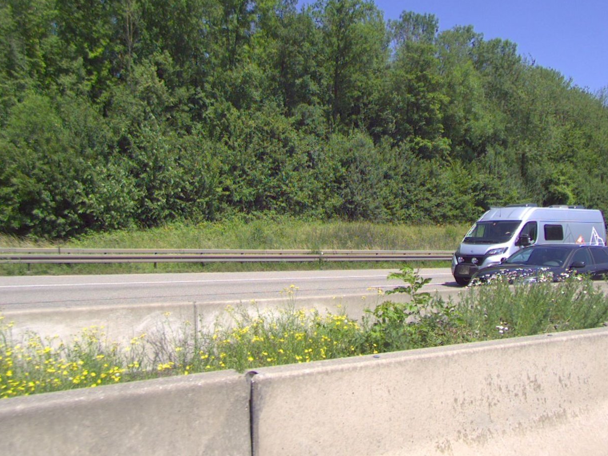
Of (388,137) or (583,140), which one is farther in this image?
(583,140)

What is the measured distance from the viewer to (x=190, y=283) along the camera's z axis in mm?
13574

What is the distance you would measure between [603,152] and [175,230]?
60.2 m

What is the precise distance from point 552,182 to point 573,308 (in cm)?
4872

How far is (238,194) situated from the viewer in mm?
30563

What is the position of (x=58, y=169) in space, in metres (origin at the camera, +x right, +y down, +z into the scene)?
(-12.36, -2.80, 24.58)

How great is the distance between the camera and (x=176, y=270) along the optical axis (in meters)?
18.5

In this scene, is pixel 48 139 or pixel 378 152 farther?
pixel 378 152

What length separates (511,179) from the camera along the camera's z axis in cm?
4879

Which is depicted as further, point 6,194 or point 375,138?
point 375,138

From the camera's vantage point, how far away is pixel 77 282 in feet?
43.7

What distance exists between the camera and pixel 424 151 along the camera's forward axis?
42688 mm

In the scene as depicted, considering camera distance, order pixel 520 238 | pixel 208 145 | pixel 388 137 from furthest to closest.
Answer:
pixel 388 137 → pixel 208 145 → pixel 520 238

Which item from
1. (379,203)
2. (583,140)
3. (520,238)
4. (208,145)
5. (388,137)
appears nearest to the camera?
(520,238)

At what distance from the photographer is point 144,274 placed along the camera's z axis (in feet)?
54.5

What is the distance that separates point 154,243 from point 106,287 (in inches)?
450

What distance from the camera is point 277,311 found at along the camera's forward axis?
4.36 metres

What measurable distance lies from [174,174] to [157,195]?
5.03ft

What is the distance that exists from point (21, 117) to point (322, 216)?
1834 centimetres

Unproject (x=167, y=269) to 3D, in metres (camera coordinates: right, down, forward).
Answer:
(-5.41, 1.56, 19.35)

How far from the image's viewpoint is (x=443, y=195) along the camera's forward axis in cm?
3971

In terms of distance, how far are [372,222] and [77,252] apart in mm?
19526

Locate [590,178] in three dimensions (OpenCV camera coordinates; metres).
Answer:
(30.87, -5.15, 54.64)
